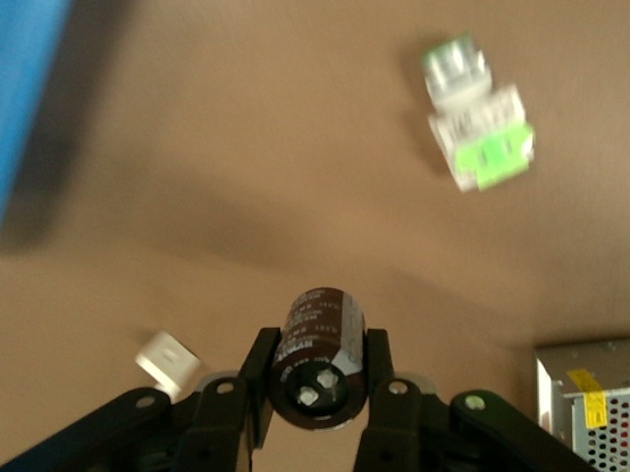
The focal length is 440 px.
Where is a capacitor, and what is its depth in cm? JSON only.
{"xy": [317, 387], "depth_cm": 13.1}
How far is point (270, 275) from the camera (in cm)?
24.2
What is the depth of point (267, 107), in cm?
21.7
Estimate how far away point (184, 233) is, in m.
0.237
